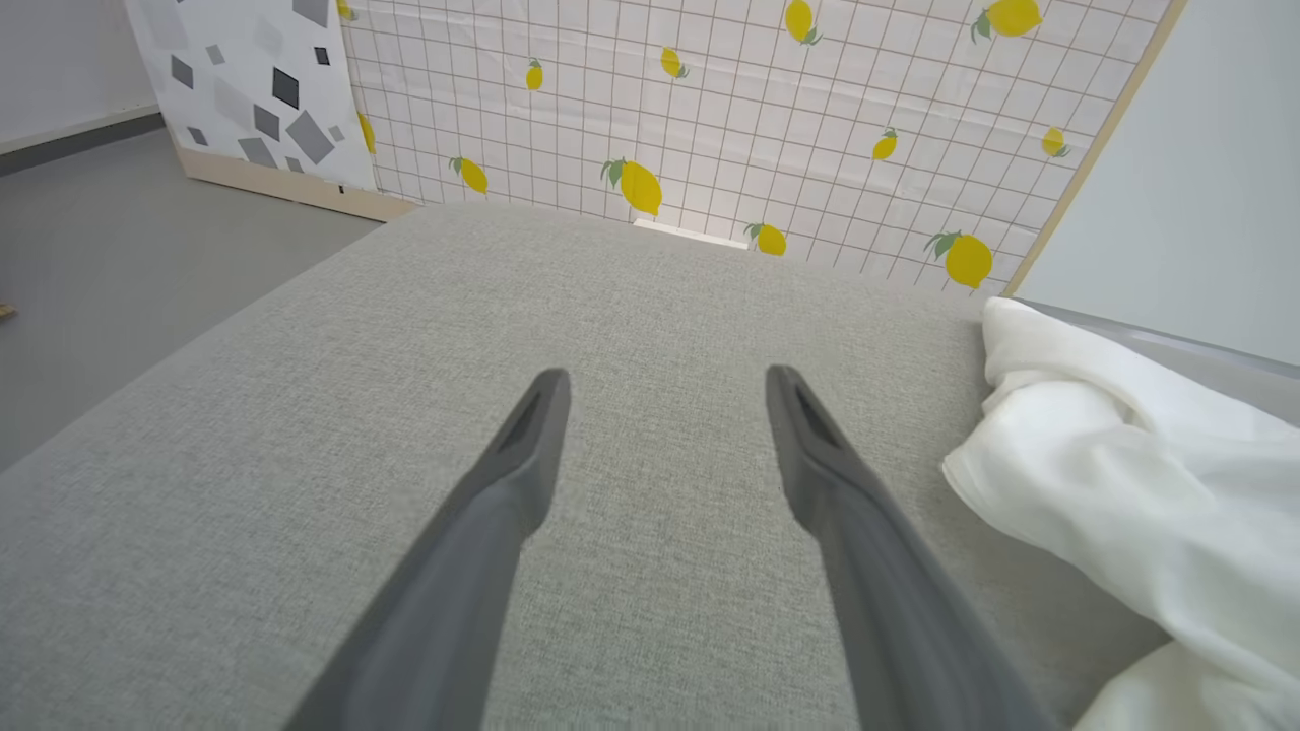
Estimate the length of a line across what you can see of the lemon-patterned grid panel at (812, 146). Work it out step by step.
Actual size ≈ 119.7 cm
Edges: (377, 146), (1091, 146)
Size in pixels = 1091 - 377 = 714 px
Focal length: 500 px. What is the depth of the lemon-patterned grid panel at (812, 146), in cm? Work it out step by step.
Depth = focal length × actual size / size in pixels = 500 × 119.7 / 714 = 83.8 cm
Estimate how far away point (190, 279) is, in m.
0.857
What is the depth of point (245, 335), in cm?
27.5
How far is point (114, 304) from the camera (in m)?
0.789
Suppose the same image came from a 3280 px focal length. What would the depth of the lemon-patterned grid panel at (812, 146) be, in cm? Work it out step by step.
Depth = focal length × actual size / size in pixels = 3280 × 119.7 / 714 = 549.9 cm
